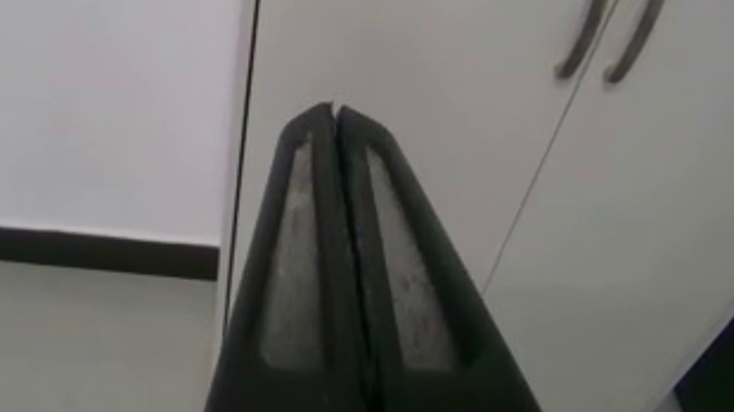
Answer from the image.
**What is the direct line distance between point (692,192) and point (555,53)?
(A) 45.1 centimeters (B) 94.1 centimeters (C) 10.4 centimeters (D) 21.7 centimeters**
D

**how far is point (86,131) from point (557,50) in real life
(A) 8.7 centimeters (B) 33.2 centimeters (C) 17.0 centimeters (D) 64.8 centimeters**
D

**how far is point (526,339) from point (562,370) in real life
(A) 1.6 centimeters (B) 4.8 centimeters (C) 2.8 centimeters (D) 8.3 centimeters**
D

